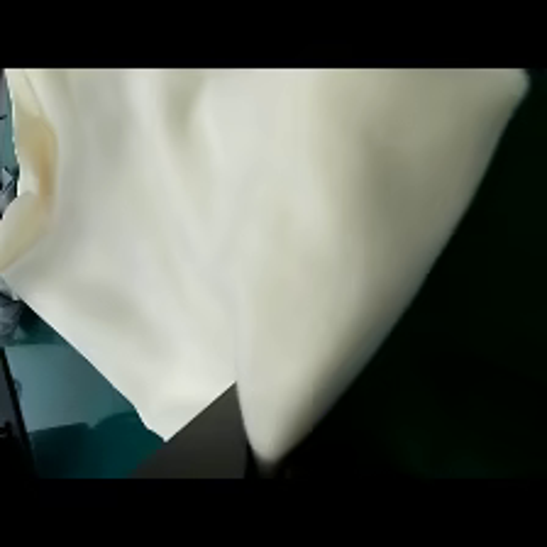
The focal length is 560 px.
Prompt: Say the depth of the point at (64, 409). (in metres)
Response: 0.441

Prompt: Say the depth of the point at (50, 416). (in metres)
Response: 0.470

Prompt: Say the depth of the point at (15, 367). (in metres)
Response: 0.537

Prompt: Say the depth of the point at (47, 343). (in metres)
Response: 0.465

